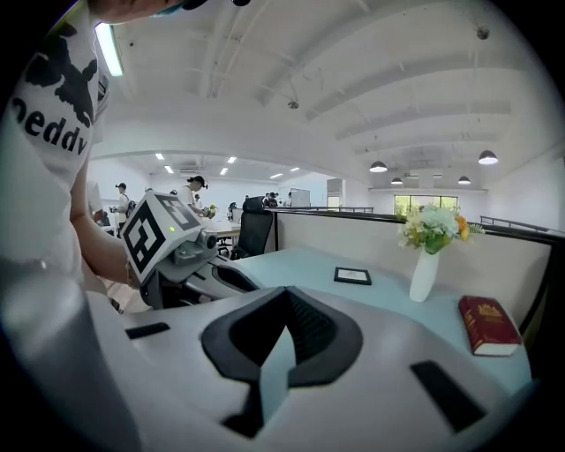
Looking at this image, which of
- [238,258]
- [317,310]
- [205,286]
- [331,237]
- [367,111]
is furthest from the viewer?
[367,111]

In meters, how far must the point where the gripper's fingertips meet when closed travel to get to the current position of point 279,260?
0.638

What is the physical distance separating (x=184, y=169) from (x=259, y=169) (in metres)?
3.367

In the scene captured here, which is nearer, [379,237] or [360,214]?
[379,237]

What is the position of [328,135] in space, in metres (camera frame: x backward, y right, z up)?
(-3.884, 1.393, 2.931)

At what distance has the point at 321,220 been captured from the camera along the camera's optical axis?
2.810ft

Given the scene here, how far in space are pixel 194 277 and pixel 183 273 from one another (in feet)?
0.041

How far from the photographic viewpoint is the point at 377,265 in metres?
0.577

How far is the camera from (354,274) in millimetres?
530

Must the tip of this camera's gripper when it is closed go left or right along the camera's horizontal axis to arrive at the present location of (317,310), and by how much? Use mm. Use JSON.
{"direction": "right", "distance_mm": 25}

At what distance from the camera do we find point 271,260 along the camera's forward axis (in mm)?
725

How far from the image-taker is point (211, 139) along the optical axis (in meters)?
2.256

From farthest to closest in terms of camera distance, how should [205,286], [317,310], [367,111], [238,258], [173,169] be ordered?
1. [173,169]
2. [367,111]
3. [238,258]
4. [205,286]
5. [317,310]

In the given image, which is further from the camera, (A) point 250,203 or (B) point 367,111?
(B) point 367,111

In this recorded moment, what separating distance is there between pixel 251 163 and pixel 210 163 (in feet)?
5.949

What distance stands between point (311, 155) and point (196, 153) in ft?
10.049

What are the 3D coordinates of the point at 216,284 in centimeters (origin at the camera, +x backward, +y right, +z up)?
(-12.3, -7.4, -6.5)

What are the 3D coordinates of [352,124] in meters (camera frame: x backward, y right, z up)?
(-3.225, 1.970, 2.983)

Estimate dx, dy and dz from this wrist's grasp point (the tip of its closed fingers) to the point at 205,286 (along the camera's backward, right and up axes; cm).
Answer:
(-0.5, -7.3, -0.9)

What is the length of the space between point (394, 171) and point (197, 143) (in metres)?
6.908

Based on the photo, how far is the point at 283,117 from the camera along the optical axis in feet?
9.755

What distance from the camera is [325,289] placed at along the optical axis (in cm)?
45.6

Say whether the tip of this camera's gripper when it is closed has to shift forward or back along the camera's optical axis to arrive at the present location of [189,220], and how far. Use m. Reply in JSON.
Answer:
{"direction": "forward", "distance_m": 0.034}

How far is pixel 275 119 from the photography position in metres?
2.885

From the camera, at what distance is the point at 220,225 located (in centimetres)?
198.7

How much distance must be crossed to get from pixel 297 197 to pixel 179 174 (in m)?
5.223

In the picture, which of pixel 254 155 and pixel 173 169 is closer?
pixel 254 155
